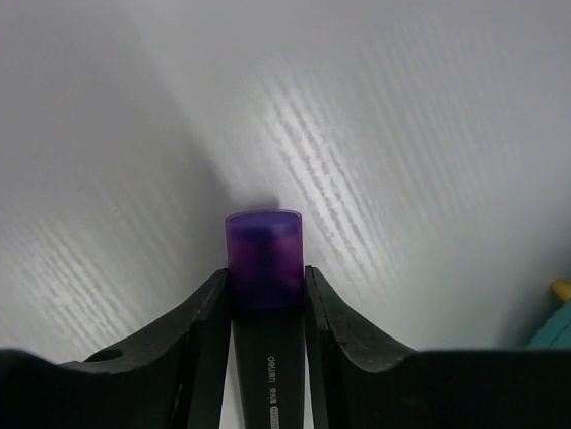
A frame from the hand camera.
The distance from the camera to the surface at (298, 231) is 0.133 metres.
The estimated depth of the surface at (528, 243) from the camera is 0.185 metres.
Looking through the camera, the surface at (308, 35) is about 0.139 metres away.
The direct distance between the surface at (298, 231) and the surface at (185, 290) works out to 0.052 metres.
